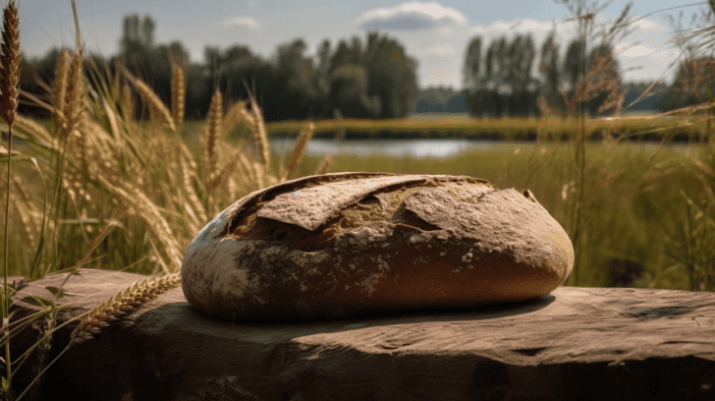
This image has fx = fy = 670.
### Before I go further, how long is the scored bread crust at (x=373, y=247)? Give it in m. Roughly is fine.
0.28

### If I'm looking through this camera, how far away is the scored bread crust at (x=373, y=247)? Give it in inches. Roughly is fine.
19

